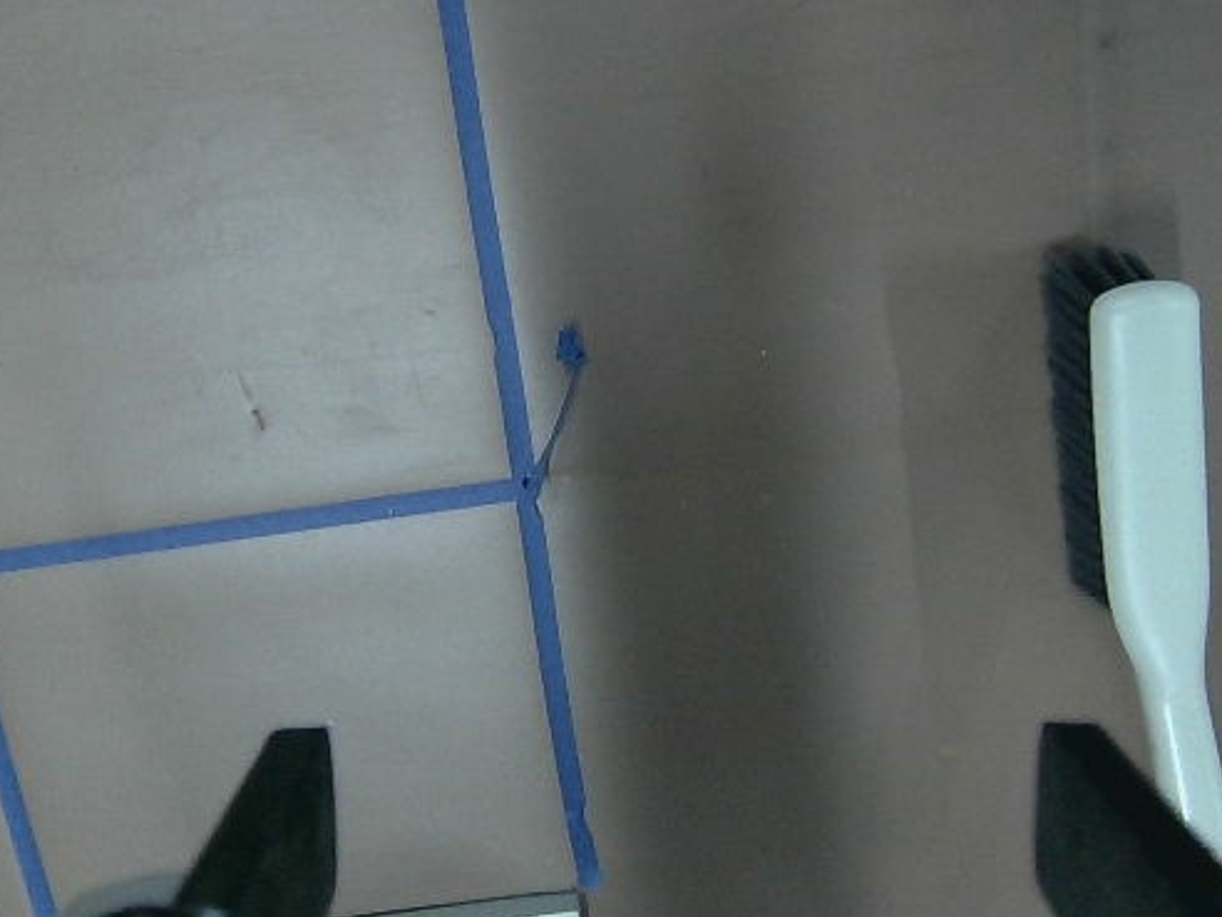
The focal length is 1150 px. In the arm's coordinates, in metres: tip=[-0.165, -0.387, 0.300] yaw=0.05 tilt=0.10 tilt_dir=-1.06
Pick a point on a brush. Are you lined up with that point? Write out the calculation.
Brush: pixel (1121, 324)
Where the gripper would land: (608, 328)
Offset right in the image ≈ 0.181 m
Offset up in the image ≈ 0.007 m
Image right, in the arm's axes = (cos(yaw), sin(yaw)) = (cos(0.05), sin(0.05)) = (0.999, 0.050)
Image up, in the arm's axes = (-sin(yaw), cos(yaw)) = (-0.050, 0.999)
Move = offset right × image right + offset up × image up = 0.181 × (0.999, 0.050) + 0.007 × (-0.050, 0.999) = (0.180, 0.016) m
New position = tip + move = (-0.165, -0.387) + (0.180, 0.016) = (0.015, -0.371) m
Distance to move = √(0.180² + 0.016²) = 0.181 m
Lined up (within 0.02 m)? 0.181 ≥ 0.02, so no
